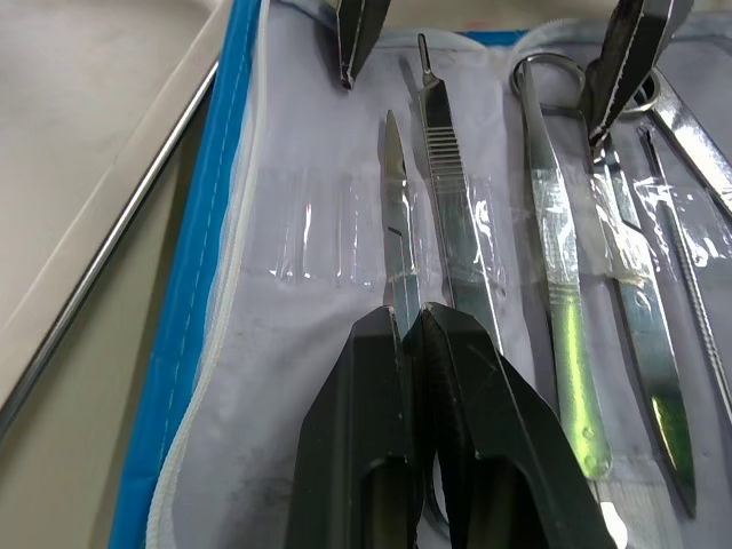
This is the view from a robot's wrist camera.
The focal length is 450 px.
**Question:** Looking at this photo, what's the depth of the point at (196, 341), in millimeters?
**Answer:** Approximately 95 millimeters.

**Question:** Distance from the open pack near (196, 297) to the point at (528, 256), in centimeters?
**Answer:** Around 8.0 centimeters, point to point.

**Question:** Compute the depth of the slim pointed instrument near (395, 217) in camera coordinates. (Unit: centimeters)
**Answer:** The depth is 11.8 centimeters.

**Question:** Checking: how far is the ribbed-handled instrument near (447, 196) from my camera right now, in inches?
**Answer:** Depth: 4.8 inches.

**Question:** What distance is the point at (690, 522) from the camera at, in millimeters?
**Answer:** About 89 millimeters.

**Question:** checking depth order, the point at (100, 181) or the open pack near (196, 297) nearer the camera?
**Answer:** The open pack near (196, 297) is nearer the lens.

